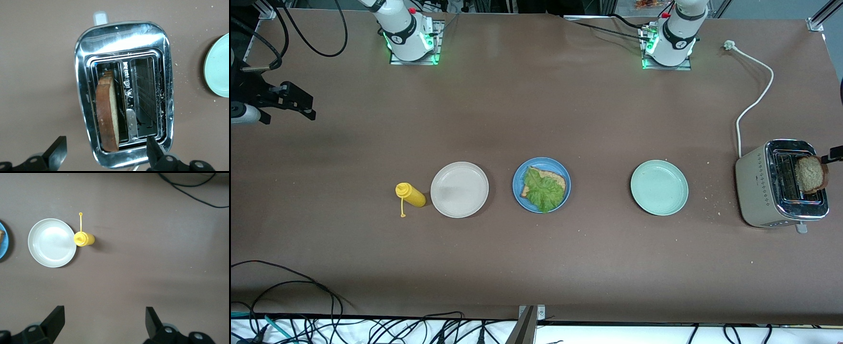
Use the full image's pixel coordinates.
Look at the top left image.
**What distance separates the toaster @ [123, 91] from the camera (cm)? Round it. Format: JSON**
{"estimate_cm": 22}

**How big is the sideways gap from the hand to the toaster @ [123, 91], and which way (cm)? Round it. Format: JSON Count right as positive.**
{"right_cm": 2}

